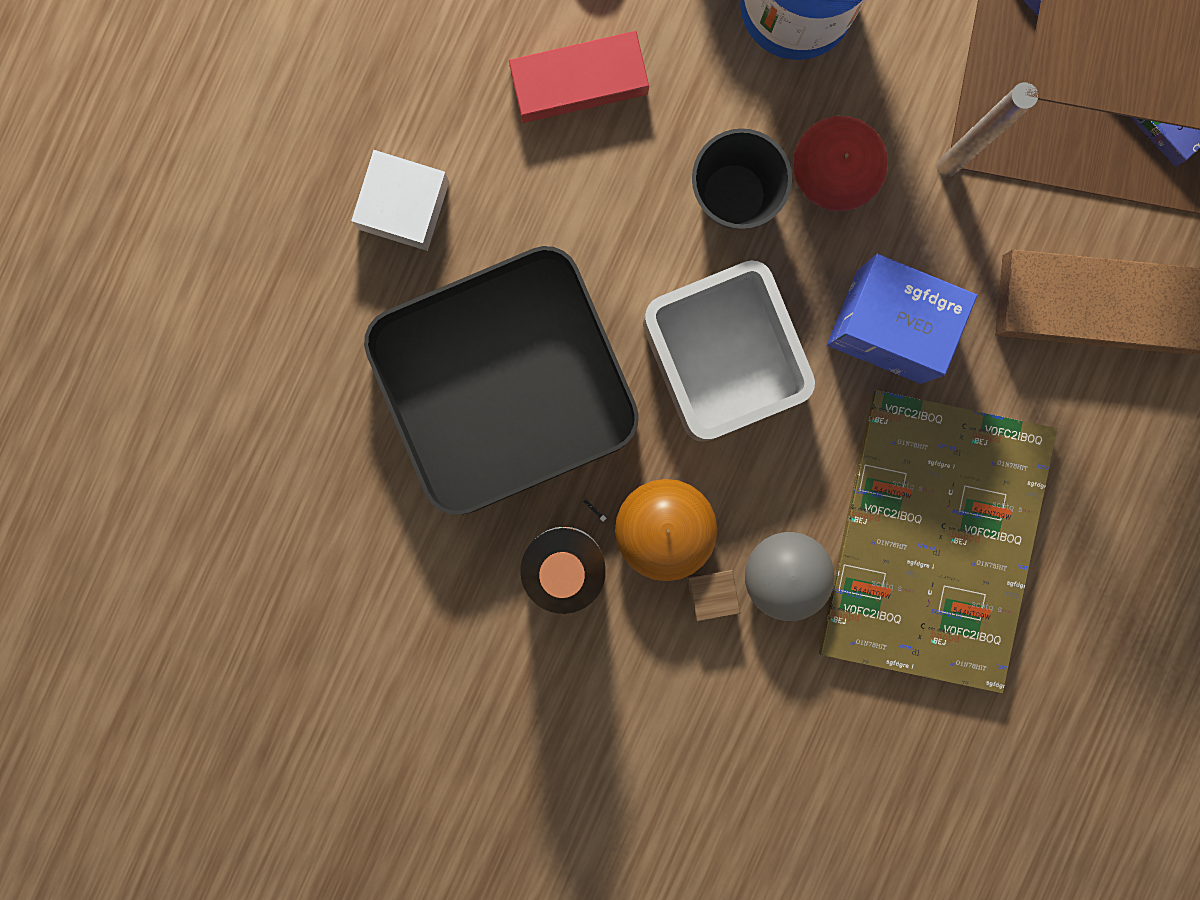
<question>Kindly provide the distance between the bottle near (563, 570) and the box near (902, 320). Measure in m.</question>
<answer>Estimated: 0.32 metres.</answer>
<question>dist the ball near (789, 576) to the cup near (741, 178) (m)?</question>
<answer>Around 0.31 metres, point to point.</answer>
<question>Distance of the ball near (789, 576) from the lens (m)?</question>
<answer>Somewhere near 1.73 metres.</answer>
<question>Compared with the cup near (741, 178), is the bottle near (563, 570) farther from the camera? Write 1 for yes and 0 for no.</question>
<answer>0</answer>
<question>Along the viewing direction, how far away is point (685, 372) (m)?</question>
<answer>That's 1.79 metres.</answer>
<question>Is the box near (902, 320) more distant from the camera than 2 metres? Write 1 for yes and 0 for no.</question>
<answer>0</answer>
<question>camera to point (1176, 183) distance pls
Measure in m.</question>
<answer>Its depth is about 1.80 metres.</answer>
